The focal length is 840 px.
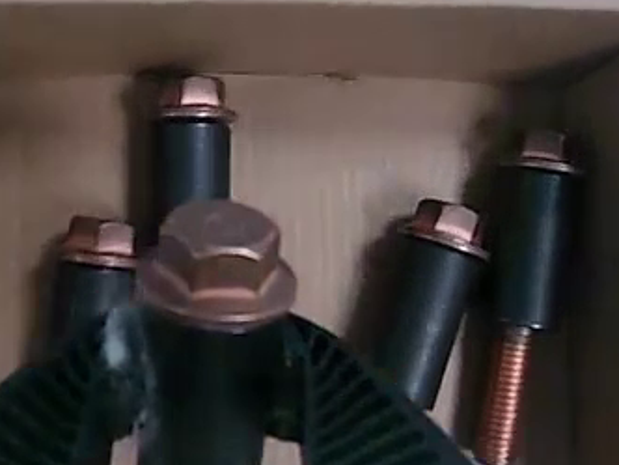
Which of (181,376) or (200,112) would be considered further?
(200,112)

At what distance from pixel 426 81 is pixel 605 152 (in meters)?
0.042

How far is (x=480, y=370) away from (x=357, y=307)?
32 mm

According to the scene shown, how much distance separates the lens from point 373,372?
0.367 feet

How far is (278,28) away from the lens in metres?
0.160

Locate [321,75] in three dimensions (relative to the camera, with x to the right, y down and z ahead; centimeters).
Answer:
(0.3, -3.6, 19.4)

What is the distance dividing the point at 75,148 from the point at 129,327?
8.4 cm

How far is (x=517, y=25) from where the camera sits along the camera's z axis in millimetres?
164

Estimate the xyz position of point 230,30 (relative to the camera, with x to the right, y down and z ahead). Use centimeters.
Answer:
(-1.5, -3.9, 16.0)

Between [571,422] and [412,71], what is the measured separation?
90 mm

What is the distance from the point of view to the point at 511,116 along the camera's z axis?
0.670ft

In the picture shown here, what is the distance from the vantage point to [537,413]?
0.209m

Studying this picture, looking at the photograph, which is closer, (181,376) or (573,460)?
(181,376)

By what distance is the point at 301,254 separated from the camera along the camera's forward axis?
193 millimetres

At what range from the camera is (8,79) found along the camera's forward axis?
0.183 meters

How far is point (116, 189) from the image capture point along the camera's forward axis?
0.615 ft

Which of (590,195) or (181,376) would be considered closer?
(181,376)
